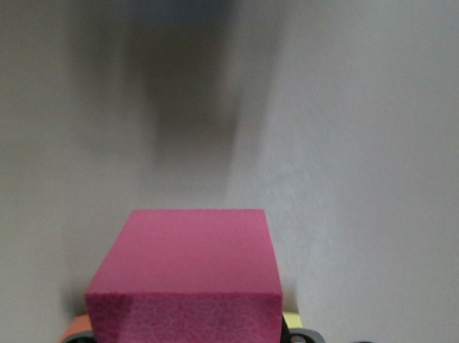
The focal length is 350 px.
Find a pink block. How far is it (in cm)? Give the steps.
Location: (184, 295)
Edges: (86, 301), (281, 301)
Span in the image = 281 - 86 = 195 px
Physical span ≈ 5.9 cm
Depth = focal length · physical span / span in the image = 350 · 5.9 / 195 = 10.6 cm
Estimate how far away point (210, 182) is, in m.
0.277
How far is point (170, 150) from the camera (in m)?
0.271
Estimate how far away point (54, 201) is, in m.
0.287
